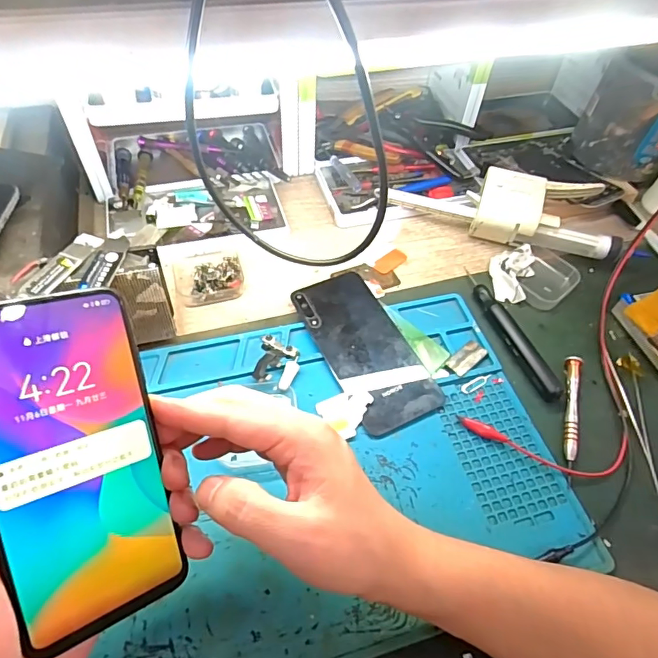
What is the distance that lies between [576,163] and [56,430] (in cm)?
61.7

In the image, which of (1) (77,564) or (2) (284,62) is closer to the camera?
(1) (77,564)

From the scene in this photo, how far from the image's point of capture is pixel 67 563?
21.6cm

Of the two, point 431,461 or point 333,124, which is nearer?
point 431,461

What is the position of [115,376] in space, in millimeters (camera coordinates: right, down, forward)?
(-105, 23, 233)

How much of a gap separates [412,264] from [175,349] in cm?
24.8

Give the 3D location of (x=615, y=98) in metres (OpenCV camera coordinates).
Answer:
(0.315, -0.253, 0.521)

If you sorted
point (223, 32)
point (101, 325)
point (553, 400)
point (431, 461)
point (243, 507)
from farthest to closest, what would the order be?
point (223, 32)
point (553, 400)
point (431, 461)
point (101, 325)
point (243, 507)

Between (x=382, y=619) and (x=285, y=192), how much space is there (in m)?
0.430

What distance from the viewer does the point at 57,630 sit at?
212 mm

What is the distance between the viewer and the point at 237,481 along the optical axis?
8.78 inches

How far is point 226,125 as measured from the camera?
58.9cm

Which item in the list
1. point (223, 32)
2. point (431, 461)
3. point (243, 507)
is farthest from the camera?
point (223, 32)

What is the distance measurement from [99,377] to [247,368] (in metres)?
0.170

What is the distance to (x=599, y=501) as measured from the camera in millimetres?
341

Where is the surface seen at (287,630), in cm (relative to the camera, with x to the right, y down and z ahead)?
(-2.5, 18.2, 28.6)

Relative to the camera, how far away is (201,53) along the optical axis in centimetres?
45.3

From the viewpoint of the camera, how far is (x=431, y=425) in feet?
1.220

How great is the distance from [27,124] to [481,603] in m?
0.514

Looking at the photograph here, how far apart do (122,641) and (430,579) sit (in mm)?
187

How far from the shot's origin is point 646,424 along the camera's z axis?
37.7 centimetres

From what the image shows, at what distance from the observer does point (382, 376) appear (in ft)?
1.275

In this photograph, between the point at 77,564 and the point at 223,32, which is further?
the point at 223,32
